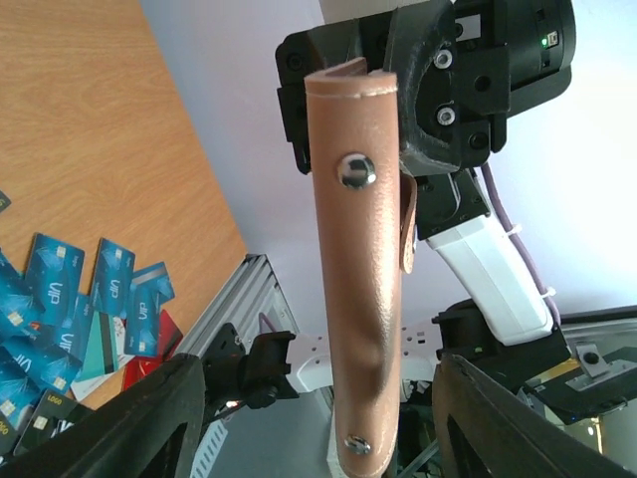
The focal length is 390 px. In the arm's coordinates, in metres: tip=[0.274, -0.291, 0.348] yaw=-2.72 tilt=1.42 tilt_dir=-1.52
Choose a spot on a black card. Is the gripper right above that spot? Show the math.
Black card: pixel (56, 413)
Spot straight below the gripper: (317, 374)
Error right in the image ≈ 0.166 m (measured parallel to the ground, though from here the point appears left of the landing spot)
Error up in the image ≈ 0.070 m (measured parallel to the ground, though from here the point appears below the landing spot)
Image right, in the arm's axes = (cos(yaw), sin(yaw)) = (cos(-2.72), sin(-2.72)) = (-0.912, -0.409)
Image up, in the arm's axes = (-sin(yaw), cos(yaw)) = (0.409, -0.912)
Move = error right · image right + error up · image up = 0.166 · (-0.912, -0.409) + 0.070 · (0.409, -0.912) = (-0.123, -0.132) m
Target = tip + move = (0.274, -0.291) + (-0.123, -0.132) = (0.151, -0.423) m
Length of the move = √((-0.123)² + (-0.132)²) = 0.180 m
Lined up (within 0.02 m)? 0.180 ≥ 0.02, so no
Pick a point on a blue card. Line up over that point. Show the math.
Blue card: pixel (115, 261)
Spot straight below the gripper: (317, 374)
Error right in the image ≈ 0.157 m (measured parallel to the ground, though from here the point appears left of the landing spot)
Error up in the image ≈ 0.241 m
Image right, in the arm's axes = (cos(yaw), sin(yaw)) = (cos(-2.72), sin(-2.72)) = (-0.912, -0.409)
Image up, in the arm's axes = (-sin(yaw), cos(yaw)) = (0.409, -0.912)
Move = error right · image right + error up · image up = 0.157 · (-0.912, -0.409) + 0.241 · (0.409, -0.912) = (-0.045, -0.284) m
Target = tip + move = (0.274, -0.291) + (-0.045, -0.284) = (0.229, -0.575) m
Length of the move = √((-0.045)² + (-0.284)²) = 0.288 m
Lined up before moving (within 0.02 m)? 0.288 ≥ 0.02, so no
